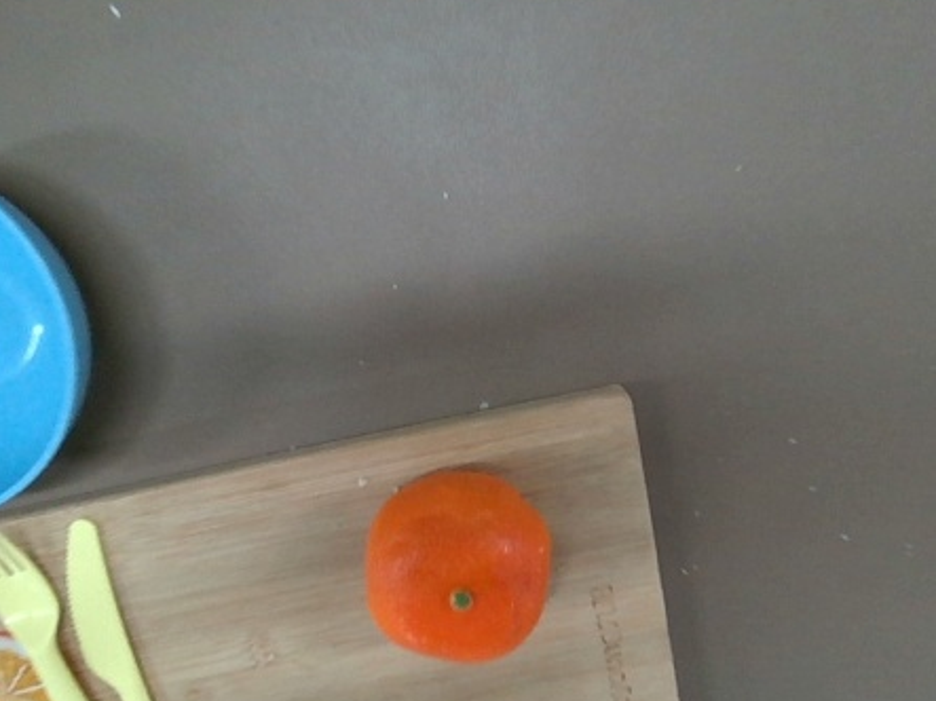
If the gripper fingers can only open to 6 inches, is the orange at [461, 566] too wide to fit between them? No
As the image shows it, is the yellow fork at [39, 642] left or right of the orange at [461, 566]? Left
